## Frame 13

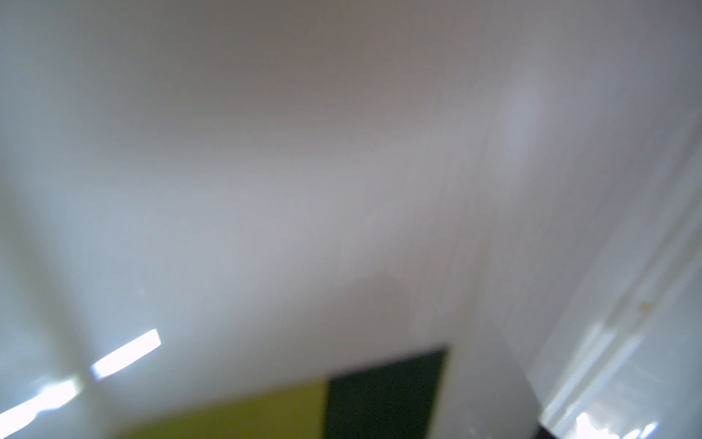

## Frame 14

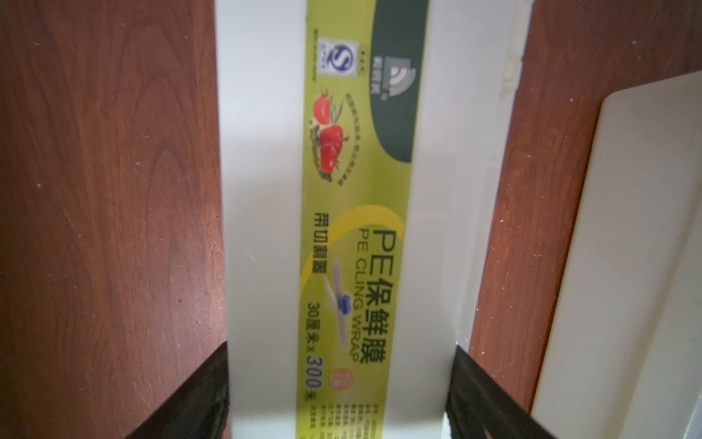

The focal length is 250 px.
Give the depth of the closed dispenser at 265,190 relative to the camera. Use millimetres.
63 millimeters

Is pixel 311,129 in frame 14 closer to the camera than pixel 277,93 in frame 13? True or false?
True

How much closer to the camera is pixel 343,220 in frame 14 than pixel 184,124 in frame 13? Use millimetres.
44 millimeters

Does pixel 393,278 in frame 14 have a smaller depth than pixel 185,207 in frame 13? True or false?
True

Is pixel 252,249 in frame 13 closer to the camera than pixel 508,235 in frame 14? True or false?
True

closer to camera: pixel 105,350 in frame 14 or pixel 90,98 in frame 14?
Pixel 90,98 in frame 14

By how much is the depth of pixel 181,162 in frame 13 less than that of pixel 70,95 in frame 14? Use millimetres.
21 millimeters

